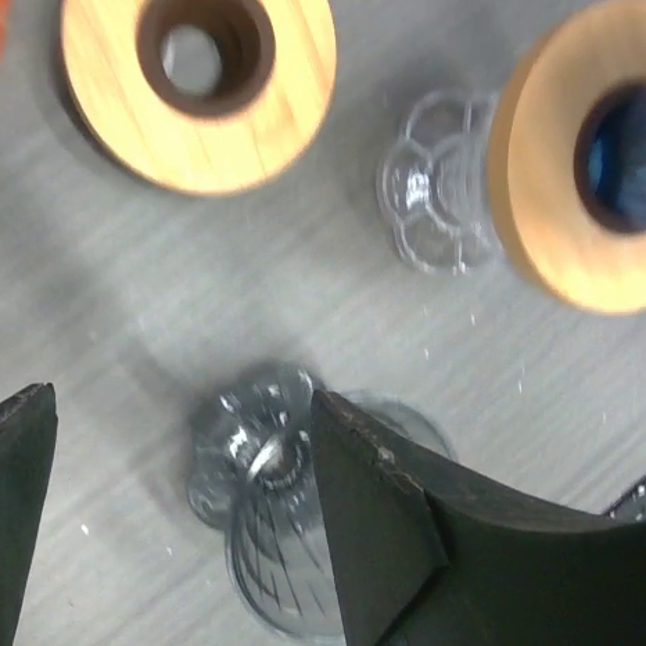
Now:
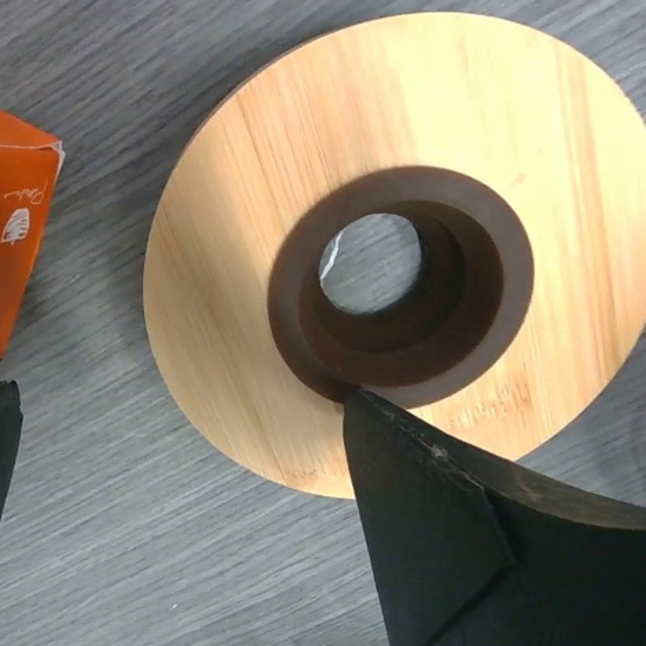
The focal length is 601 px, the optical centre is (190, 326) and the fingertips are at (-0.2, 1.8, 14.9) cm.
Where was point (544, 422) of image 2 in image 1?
[303, 132]
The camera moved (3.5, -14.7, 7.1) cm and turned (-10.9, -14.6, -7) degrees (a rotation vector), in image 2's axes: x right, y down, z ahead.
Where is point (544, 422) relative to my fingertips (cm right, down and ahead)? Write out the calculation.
In image 1: (303, 132)
Lens distortion: small
With the camera's turn undone = (303, 132) rotated by (10.9, 14.6, 7) degrees = (528, -2)
Parallax in y = -2 − 422 = -424 px
Pixels from centre = -2 − 326 = -328 px
Depth = (focal length × move down − pixels from centre × move ahead) ÷ parallax = (601 × (-14.7) − (-328) × 7.1) ÷ (-424) = (-8834.7 − (-2328.8)) ÷ (-424) = -6505.9 ÷ (-424) = 15.3 cm
Right of the camera = (x − centre x) × depth ÷ focal length = (544 − 190) × 15.3 ÷ 601 = 9.0 cm
Down from the camera = (y − centre y) × depth ÷ focal length = (422 − 326) × 15.3 ÷ 601 = 2.4 cm
From the fingertips = (right, down, depth) − fingertips = (9.0, 2.4, 15.3) − (-0.2, 1.8, 14.9) = (9.2, 0.6, 0.4) cm
Between the fingers? no
